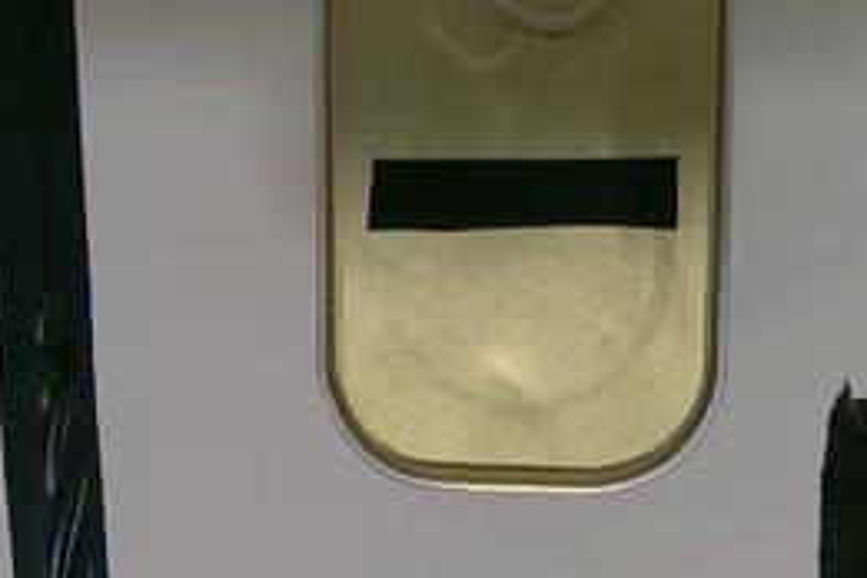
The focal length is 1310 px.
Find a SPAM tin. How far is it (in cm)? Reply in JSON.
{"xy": [526, 350], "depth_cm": 18.4}
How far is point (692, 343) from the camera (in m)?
0.183
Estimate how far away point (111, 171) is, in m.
0.232
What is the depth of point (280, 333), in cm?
23.5
